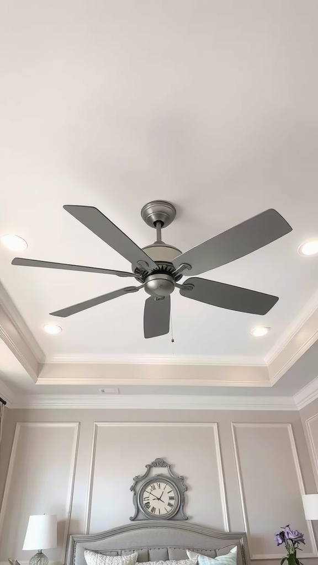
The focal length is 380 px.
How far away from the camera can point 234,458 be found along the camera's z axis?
383 cm

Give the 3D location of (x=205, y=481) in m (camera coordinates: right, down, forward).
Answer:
(0.45, 1.95, 3.70)

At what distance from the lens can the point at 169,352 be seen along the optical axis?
369 centimetres

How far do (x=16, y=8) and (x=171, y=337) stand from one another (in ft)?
8.58

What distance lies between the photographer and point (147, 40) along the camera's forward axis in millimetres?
1338

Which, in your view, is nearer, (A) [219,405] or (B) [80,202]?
(B) [80,202]

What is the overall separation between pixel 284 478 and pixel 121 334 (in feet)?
7.26

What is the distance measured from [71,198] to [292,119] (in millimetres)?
1115

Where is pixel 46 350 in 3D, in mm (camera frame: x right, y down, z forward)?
(-1080, 647, 3619)

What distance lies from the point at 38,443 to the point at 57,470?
32 centimetres

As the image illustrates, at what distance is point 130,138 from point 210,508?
3.42m

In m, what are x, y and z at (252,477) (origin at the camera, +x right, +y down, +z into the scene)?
(0.92, 1.94, 3.75)

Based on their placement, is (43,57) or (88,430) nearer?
(43,57)

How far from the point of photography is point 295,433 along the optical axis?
159 inches

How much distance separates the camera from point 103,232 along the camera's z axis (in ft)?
4.83

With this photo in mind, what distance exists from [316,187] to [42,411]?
3405mm

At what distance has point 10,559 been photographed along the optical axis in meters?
3.13

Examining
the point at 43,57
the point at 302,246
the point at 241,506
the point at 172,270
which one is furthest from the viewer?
the point at 241,506

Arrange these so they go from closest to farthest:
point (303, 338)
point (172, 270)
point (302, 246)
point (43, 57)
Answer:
point (43, 57) < point (172, 270) < point (302, 246) < point (303, 338)

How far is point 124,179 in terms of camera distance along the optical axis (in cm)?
186

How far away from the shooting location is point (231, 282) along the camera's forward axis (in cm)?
266

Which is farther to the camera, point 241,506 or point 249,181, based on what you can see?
point 241,506

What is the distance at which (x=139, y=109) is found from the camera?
1553 millimetres
